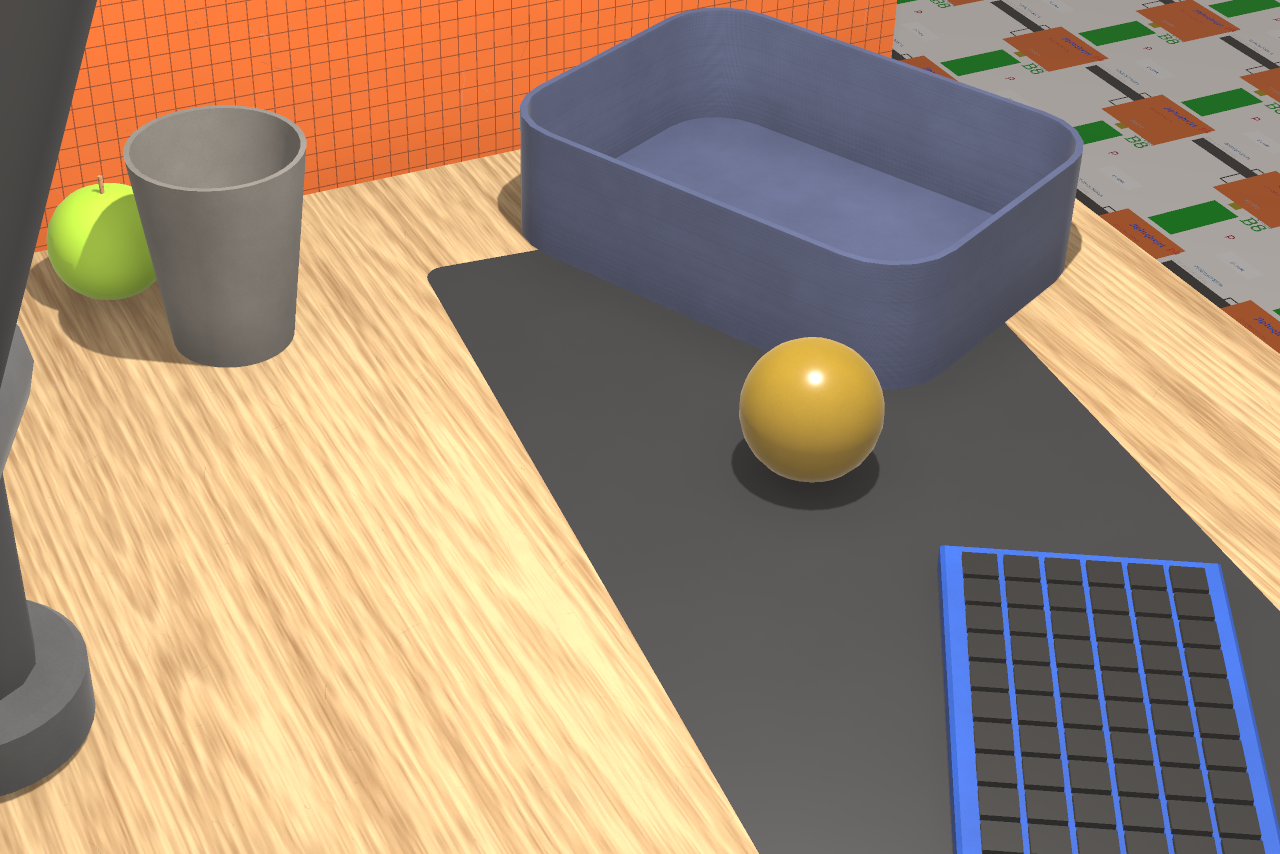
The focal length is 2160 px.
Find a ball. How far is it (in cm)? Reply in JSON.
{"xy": [811, 409], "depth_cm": 102.2}
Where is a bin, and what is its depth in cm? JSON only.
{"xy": [806, 172], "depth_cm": 131.9}
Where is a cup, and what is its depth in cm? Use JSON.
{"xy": [222, 232], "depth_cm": 107.9}
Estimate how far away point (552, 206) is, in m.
1.22
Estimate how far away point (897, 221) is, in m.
1.27
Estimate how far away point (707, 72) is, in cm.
135.6
